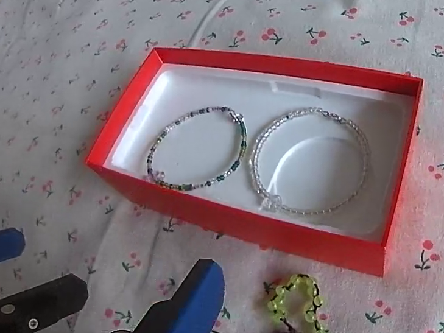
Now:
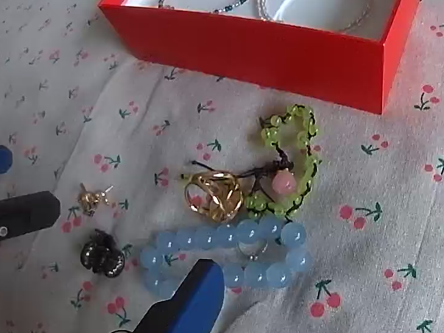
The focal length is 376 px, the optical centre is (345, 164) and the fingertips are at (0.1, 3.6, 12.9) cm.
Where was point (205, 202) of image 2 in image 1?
out of view
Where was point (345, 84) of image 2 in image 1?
[346, 257]
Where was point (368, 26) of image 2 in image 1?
[366, 198]
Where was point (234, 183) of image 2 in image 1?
out of view
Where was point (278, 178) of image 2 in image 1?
out of view
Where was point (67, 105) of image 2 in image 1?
[69, 249]
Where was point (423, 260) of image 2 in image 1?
out of view
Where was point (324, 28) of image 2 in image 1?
[322, 213]
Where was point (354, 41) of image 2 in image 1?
[355, 240]
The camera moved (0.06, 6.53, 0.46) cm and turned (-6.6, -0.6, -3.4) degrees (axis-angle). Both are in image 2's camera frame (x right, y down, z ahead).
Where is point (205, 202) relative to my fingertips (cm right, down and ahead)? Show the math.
Match in image 1: out of view, so can't triangulate
Estimated depth: about 17.9 cm
Right of the camera: about -7.0 cm
Down from the camera: about 1.9 cm
Offset = (right, down, depth) - fingertips = (-7.0, 1.9, 17.9) - (0.1, 3.6, 12.9) = (-7.1, -1.7, 5.0) cm
Would closing now pinch that exact spot? no
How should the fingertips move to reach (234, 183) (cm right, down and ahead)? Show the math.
Match in image 1: out of view, so can't triangulate
Estimated depth: about 18.1 cm
Right of the camera: about -5.5 cm
Down from the camera: about 1.0 cm
Offset = (right, down, depth) - fingertips = (-5.5, 1.0, 18.1) - (0.1, 3.6, 12.9) = (-5.6, -2.6, 5.2) cm
Would closing now pinch that exact spot? no
